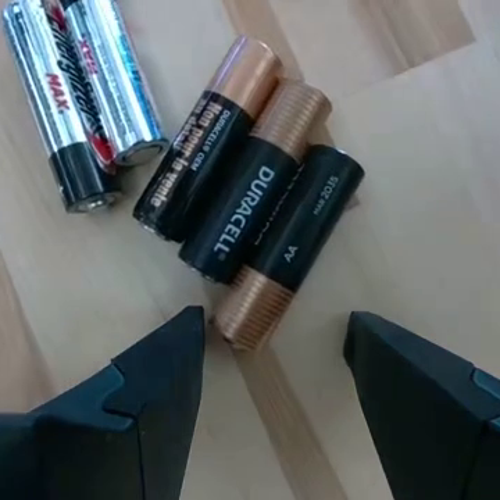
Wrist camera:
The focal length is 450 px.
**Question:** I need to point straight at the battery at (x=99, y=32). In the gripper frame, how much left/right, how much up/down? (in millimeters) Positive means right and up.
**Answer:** [-42, 68]

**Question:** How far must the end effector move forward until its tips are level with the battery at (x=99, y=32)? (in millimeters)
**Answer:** 14

